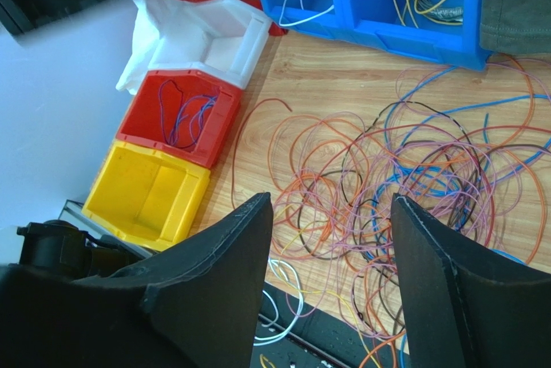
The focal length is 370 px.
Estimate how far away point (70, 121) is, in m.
0.739
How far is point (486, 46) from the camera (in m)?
0.297
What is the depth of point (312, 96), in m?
0.480
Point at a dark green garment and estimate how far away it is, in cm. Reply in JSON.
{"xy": [545, 7], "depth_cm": 25.5}
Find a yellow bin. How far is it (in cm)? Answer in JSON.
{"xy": [149, 188], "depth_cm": 60.4}
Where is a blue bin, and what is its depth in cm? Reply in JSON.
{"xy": [362, 22], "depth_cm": 39.6}
